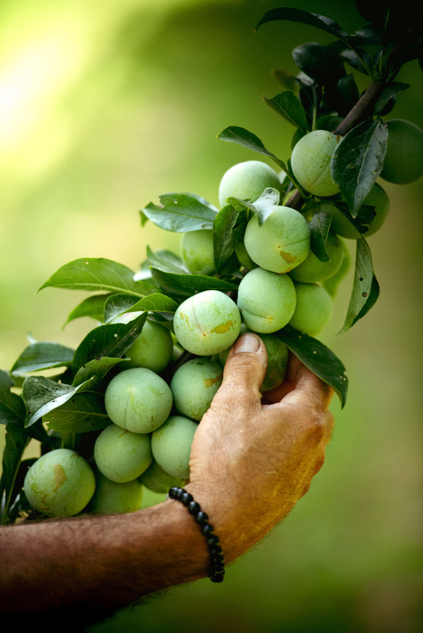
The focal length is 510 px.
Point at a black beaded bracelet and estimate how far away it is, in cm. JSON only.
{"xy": [204, 530], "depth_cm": 28.3}
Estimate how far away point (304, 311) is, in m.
0.330
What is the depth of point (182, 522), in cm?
28.5
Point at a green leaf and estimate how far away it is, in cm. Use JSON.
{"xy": [98, 277], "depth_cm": 34.4}
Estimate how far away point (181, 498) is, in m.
0.291
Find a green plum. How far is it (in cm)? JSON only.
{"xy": [59, 483], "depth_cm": 29.9}
